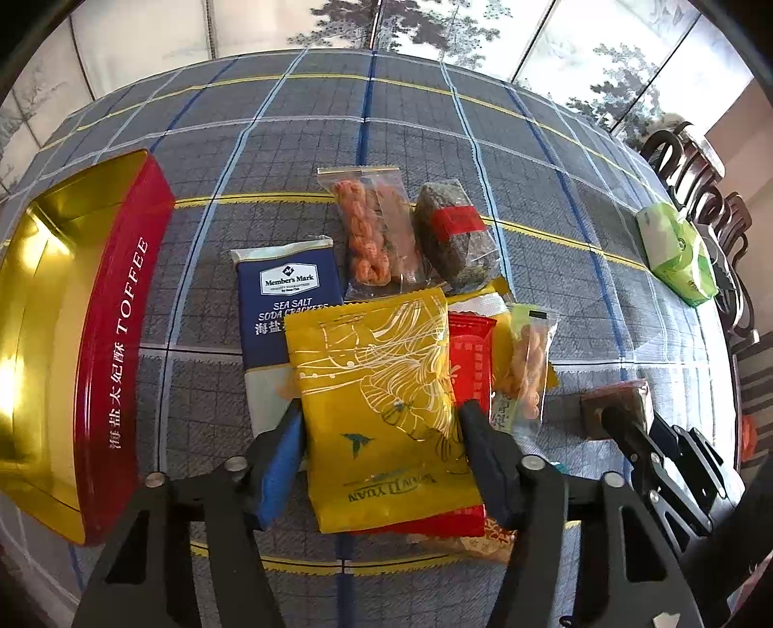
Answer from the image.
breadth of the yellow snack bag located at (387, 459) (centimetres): 5.7
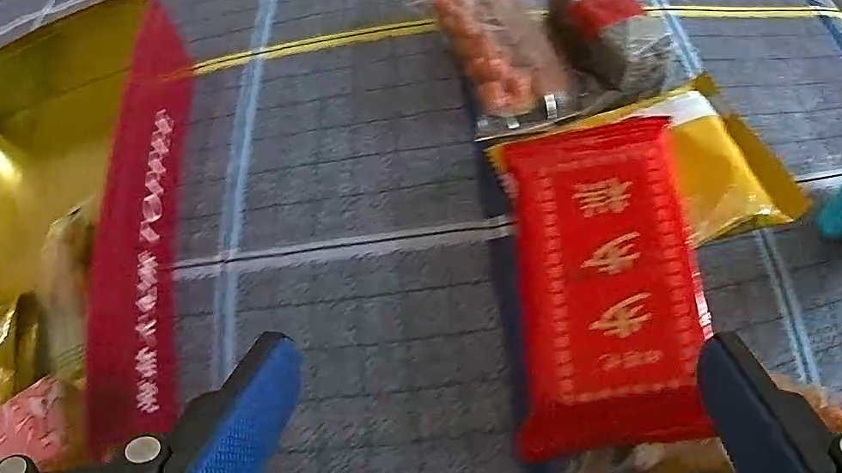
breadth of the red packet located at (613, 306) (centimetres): 5.4
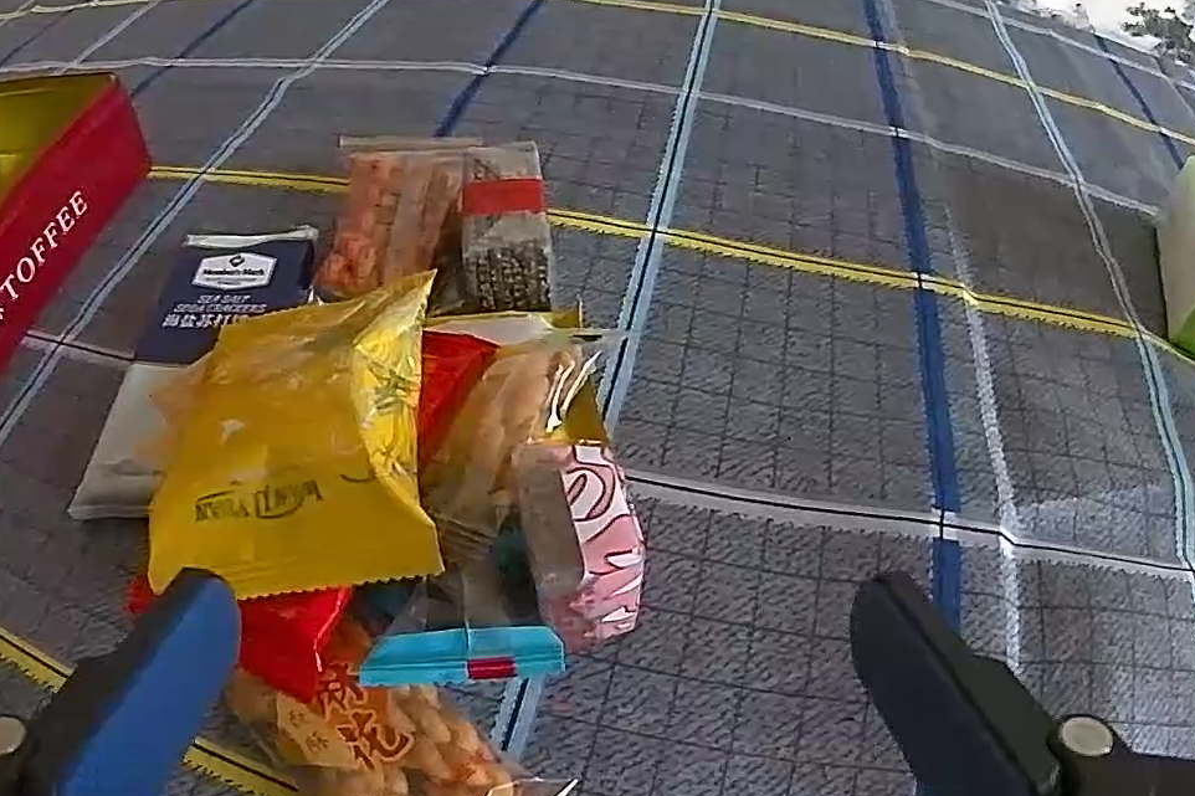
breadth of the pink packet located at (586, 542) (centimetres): 2.3
